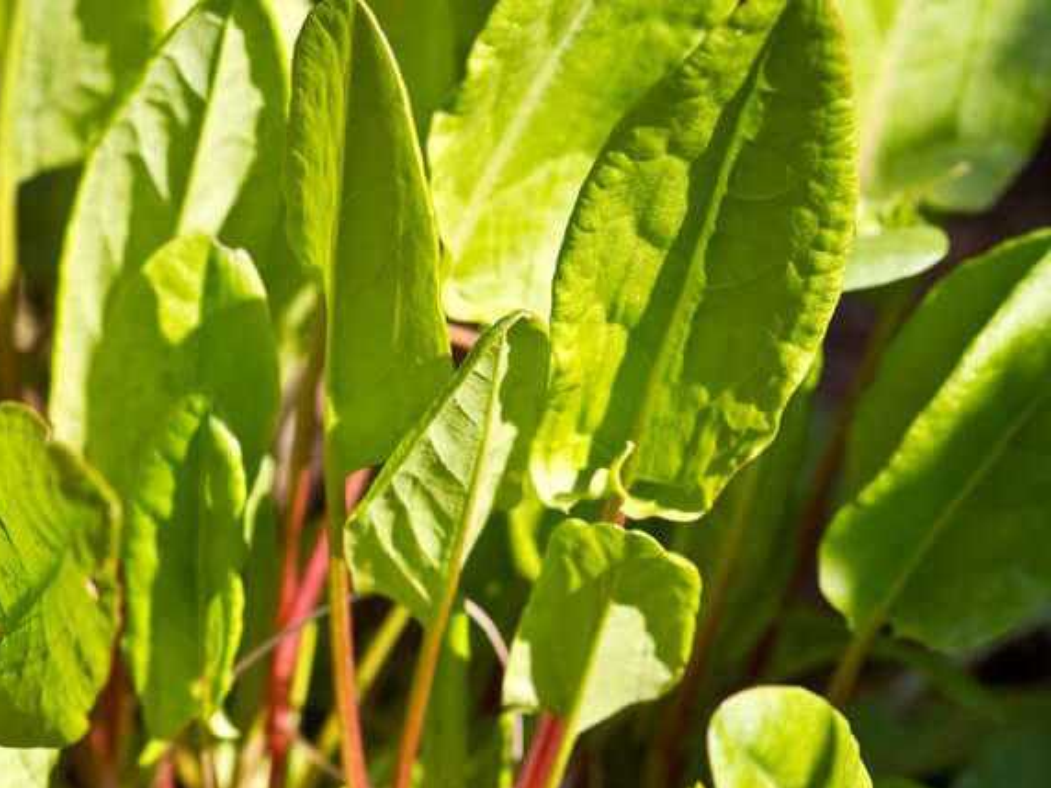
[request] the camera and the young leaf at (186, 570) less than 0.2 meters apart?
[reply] no
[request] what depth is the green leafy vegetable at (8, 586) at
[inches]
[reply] approx. 15.5 inches
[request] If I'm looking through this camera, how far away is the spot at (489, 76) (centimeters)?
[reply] approx. 41.5 centimeters
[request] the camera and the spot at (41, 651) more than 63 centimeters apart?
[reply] no
